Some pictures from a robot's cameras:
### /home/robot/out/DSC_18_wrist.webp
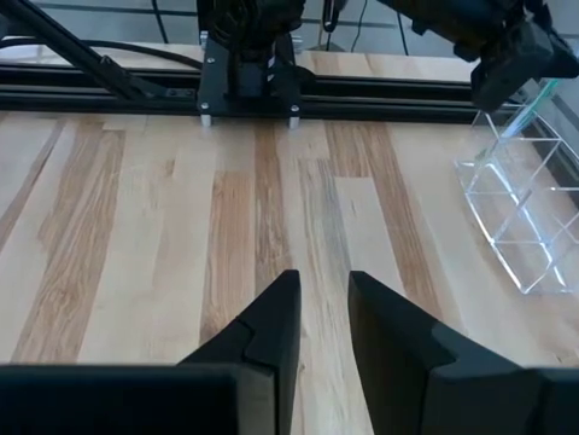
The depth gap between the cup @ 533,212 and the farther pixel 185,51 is 0.16 m.
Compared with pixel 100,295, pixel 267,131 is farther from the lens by 0.16 m.
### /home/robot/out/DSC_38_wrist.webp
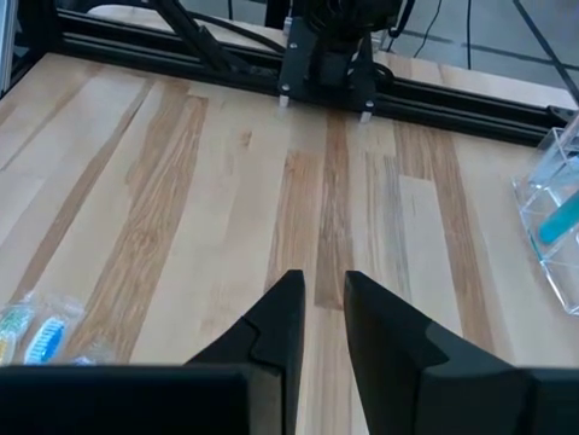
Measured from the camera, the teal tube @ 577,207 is 0.38 m away.
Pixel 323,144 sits 0.47 m from the camera.
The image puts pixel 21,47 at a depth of 0.48 m.
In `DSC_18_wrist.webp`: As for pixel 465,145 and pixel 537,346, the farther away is pixel 465,145.
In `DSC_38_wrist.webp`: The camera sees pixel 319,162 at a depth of 0.45 m.
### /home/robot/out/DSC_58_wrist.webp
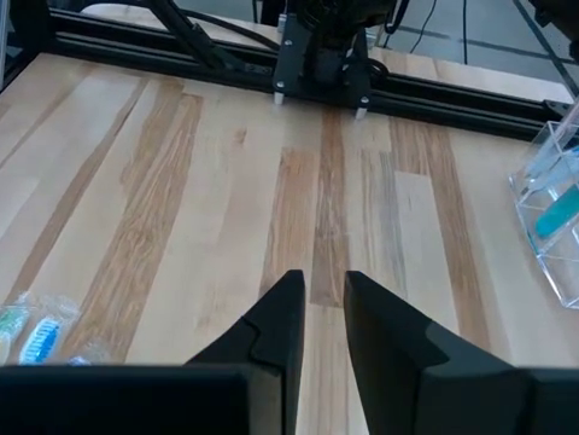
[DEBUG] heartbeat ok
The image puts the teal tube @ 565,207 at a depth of 0.39 m.
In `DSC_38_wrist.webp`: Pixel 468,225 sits 0.42 m from the camera.
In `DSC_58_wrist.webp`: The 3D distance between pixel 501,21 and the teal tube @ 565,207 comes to 3.37 m.
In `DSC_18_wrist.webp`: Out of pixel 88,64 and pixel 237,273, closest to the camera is pixel 237,273.
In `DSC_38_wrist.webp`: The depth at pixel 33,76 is 0.46 m.
